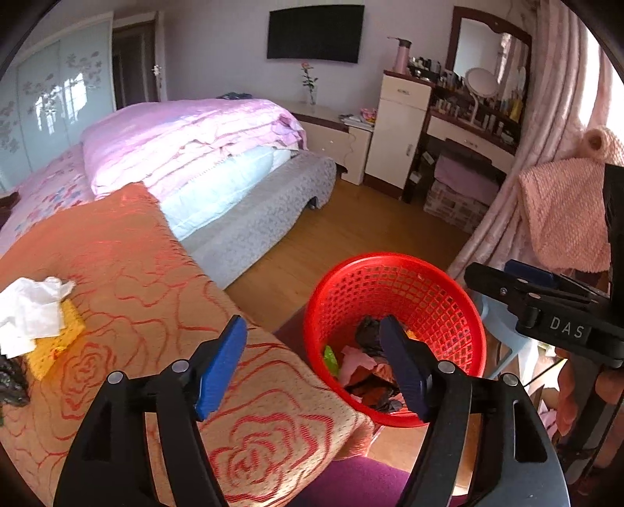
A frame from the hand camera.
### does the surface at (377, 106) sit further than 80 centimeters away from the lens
Yes

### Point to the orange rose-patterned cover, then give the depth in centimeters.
(129, 250), 19.7 centimeters

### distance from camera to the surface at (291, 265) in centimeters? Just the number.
100.3

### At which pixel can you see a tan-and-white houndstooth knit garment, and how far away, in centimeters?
Not visible

